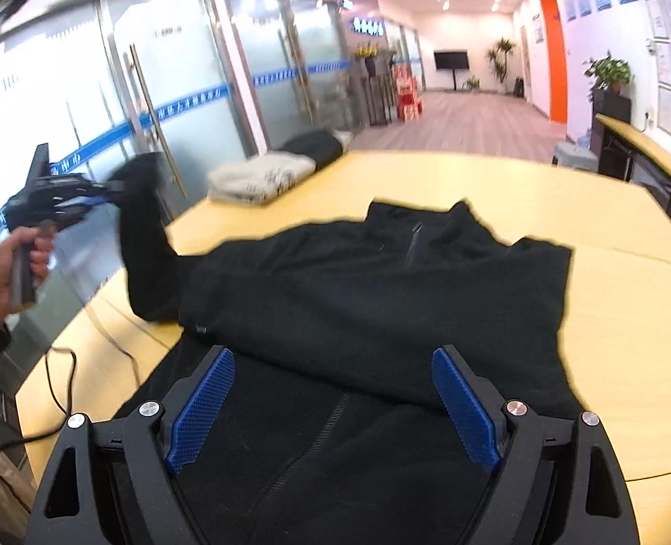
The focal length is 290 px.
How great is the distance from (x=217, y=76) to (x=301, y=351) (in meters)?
2.734

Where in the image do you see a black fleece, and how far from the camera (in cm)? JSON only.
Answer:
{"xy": [370, 299], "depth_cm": 35.7}

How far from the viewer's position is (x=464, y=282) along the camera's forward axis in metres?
0.319

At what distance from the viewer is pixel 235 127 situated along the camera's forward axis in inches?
92.00

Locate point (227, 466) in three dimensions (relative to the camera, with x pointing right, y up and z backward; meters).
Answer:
(-0.106, -0.192, -0.224)

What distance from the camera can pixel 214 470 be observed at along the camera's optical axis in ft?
0.725

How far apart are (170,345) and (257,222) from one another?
0.348 metres

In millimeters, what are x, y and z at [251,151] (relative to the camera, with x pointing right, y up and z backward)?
(-814, 1181, -2566)

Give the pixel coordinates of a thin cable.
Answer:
[70,388]

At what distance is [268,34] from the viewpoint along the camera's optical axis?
2410 millimetres

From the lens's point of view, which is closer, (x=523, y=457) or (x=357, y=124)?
(x=523, y=457)

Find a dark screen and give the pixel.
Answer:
(451, 60)

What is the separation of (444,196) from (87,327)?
834 millimetres

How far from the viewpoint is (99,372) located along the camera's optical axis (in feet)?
1.155

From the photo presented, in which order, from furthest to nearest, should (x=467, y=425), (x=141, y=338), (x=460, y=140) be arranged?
1. (x=460, y=140)
2. (x=141, y=338)
3. (x=467, y=425)

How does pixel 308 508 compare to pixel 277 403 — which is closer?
pixel 308 508

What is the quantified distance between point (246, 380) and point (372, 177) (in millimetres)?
574

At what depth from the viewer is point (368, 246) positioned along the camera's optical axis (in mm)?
450

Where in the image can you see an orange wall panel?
(553,51)

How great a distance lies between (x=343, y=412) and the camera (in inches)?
10.05

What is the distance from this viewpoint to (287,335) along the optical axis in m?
0.345
